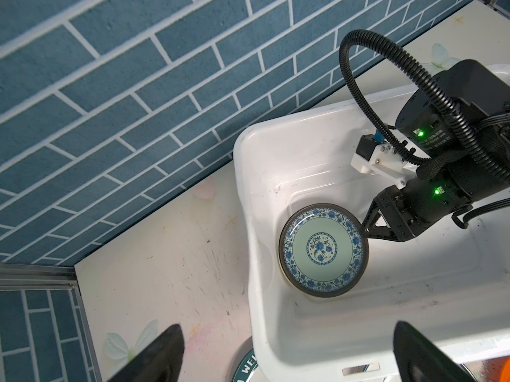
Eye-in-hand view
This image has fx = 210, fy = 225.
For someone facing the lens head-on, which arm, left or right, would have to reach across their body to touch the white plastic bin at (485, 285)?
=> right
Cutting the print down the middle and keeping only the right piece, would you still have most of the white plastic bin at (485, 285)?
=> yes
